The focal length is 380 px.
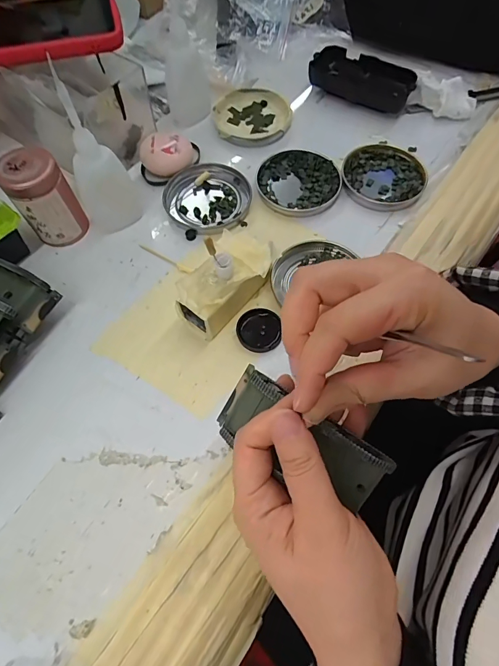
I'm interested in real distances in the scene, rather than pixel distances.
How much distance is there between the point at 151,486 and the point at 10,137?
38.5 centimetres

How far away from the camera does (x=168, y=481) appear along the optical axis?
0.818 feet

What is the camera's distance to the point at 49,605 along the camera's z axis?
0.219m

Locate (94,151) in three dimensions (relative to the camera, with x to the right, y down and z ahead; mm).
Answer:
(-117, -137, 301)

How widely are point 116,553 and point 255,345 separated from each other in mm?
167

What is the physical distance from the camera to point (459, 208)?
0.343 meters

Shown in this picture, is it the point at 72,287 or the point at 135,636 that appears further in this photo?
the point at 72,287

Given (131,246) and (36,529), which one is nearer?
(36,529)

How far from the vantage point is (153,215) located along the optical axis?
14.19 inches

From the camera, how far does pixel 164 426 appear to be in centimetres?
26.6

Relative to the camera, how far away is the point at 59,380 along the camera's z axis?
285mm

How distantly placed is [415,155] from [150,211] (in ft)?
0.890

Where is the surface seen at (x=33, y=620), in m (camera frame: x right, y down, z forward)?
(-0.127, 0.169, 0.216)

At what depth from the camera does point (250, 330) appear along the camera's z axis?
0.297m

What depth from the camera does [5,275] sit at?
0.293 meters

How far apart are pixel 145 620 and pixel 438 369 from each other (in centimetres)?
21.1

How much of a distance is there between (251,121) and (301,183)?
0.353 feet

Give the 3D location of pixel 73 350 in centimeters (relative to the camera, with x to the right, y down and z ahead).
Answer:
(-13.6, 1.4, 29.6)

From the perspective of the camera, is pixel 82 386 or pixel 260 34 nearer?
pixel 82 386

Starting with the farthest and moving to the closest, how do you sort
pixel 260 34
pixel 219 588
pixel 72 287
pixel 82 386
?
pixel 260 34 → pixel 72 287 → pixel 82 386 → pixel 219 588

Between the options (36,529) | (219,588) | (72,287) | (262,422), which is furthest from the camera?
(72,287)

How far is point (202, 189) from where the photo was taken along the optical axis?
37.3 cm

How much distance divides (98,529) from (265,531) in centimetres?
12.3
